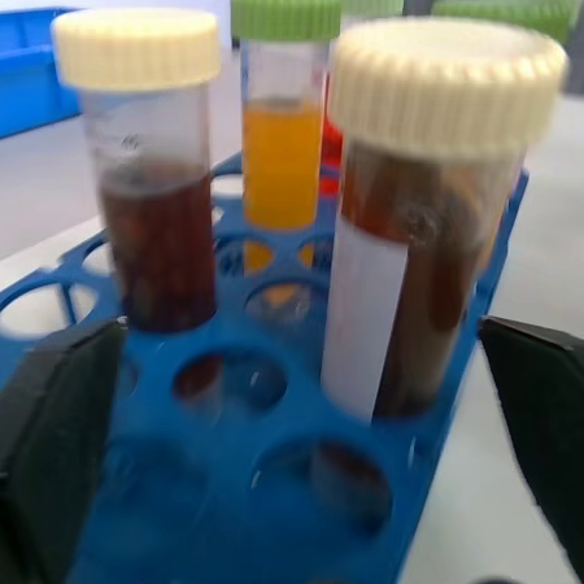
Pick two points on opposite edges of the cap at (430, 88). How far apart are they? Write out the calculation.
Physical span ~ 3.4 cm
Edge pixels: (331, 80), (556, 99)
Apparent span = sqrt((556 - 331)**2 + (99 - 80)**2) = 226 px
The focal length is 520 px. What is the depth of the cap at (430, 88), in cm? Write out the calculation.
Depth = focal length * physical span / apparent span = 520 * 3.4 / 226 = 7.8 cm
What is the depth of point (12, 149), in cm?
41.7
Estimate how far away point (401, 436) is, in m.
0.111
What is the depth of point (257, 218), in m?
0.189
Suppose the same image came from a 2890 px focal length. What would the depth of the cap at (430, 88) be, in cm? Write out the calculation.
Depth = focal length * physical span / apparent span = 2890 * 3.4 / 226 = 43.5 cm
